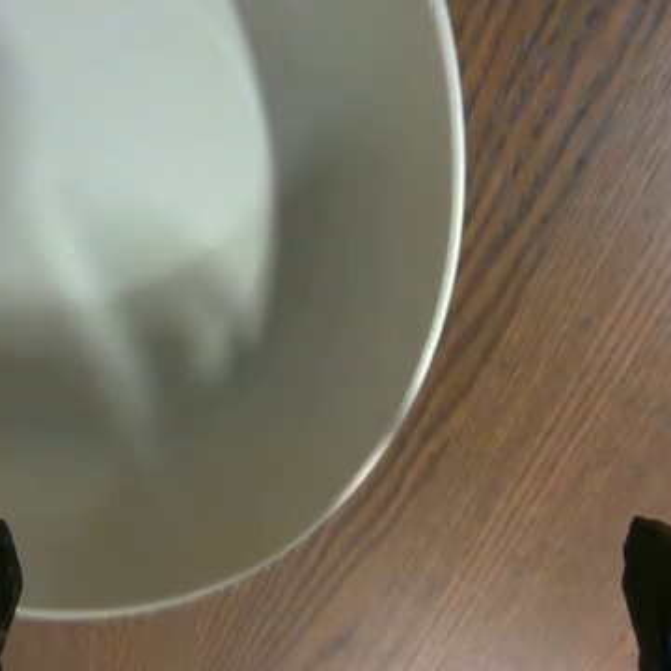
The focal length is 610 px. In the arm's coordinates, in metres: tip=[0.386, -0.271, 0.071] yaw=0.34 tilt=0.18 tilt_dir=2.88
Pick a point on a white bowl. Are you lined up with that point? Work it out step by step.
White bowl: pixel (286, 118)
Where the gripper would land: (349, 373)
Offset right in the image ≈ -0.017 m
Offset up in the image ≈ 0.065 m
Image right, in the arm's axes = (cos(yaw), sin(yaw)) = (cos(0.34), sin(0.34)) = (0.943, 0.333)
Image up, in the arm's axes = (-sin(yaw), cos(yaw)) = (-0.333, 0.943)
Move = offset right × image right + offset up × image up = -0.017 × (0.943, 0.333) + 0.065 × (-0.333, 0.943) = (-0.038, 0.056) m
New position = tip + move = (0.386, -0.271) + (-0.038, 0.056) = (0.348, -0.215) m
Length of the move = √((-0.038)² + 0.056²) = 0.068 m
Lined up (within 0.02 m)? 0.068 ≥ 0.02, so no
